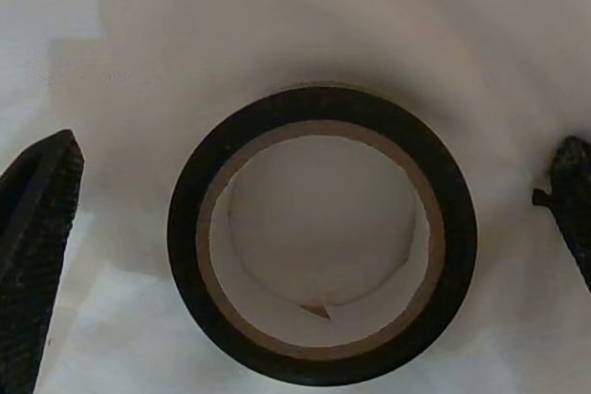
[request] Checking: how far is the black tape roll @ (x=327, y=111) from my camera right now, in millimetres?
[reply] 104 millimetres
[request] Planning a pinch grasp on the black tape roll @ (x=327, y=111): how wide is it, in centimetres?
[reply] 5.3 centimetres
